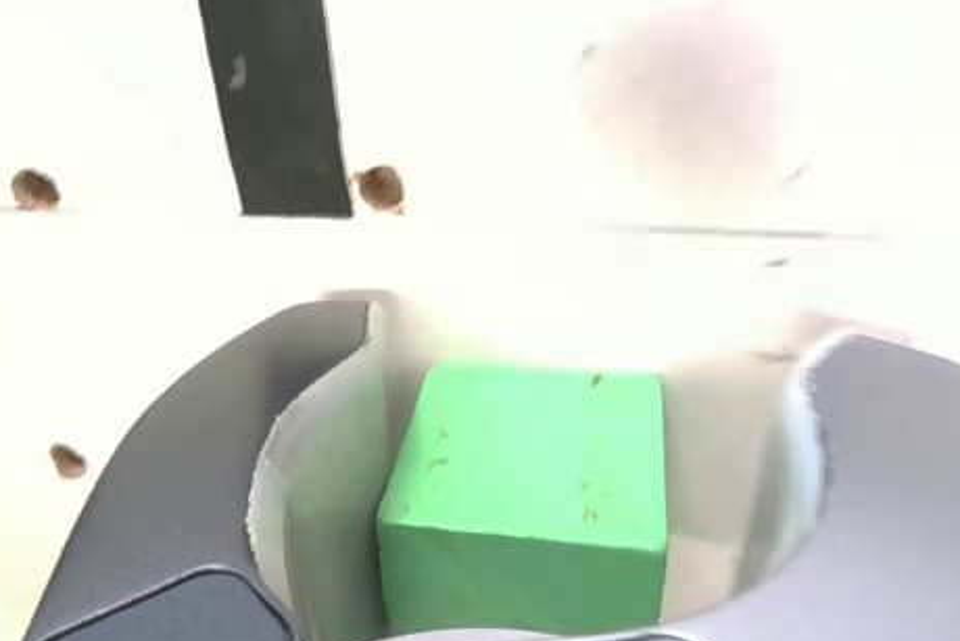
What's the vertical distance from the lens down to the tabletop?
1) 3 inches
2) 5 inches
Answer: 2
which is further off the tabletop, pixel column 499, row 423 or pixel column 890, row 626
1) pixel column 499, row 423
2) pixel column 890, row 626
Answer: 2
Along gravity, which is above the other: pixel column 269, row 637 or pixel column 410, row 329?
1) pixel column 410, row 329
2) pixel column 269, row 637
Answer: 2
